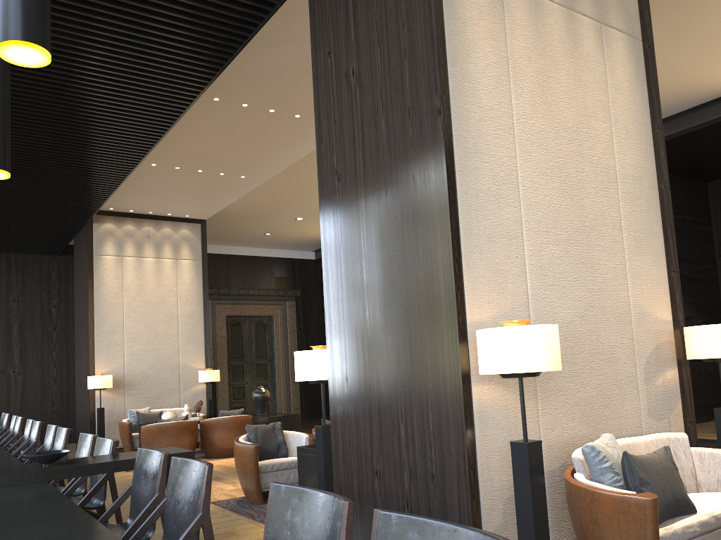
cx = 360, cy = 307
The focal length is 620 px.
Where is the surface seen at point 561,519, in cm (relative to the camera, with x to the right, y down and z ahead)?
(109, 116, 338)

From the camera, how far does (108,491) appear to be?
22.5 ft

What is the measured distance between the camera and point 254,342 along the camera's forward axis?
613 inches

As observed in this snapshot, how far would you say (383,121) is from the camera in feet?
11.9

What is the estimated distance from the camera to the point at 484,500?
3086mm

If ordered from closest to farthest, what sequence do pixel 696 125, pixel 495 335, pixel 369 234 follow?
pixel 495 335 → pixel 369 234 → pixel 696 125

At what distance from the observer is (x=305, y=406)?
52.5 ft

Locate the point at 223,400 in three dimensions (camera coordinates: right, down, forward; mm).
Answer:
(-3253, 2225, 14804)

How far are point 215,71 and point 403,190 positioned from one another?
308 cm

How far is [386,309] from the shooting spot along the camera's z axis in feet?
11.7

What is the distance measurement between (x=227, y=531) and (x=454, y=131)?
338cm

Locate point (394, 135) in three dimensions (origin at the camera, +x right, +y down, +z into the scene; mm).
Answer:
(193, -972, 3525)

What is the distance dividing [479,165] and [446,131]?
275 mm

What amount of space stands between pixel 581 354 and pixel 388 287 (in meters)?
1.20

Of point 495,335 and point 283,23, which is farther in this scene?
point 283,23

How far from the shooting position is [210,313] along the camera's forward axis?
14.8 metres

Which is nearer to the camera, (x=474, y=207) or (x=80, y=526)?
(x=80, y=526)

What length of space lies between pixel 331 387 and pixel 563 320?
59.3 inches

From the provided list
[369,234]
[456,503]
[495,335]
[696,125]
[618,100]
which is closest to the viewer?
[495,335]

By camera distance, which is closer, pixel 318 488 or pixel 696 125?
pixel 318 488

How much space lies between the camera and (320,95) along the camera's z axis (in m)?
4.22

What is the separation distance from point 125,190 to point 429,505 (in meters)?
8.23

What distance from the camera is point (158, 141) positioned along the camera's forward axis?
721 centimetres
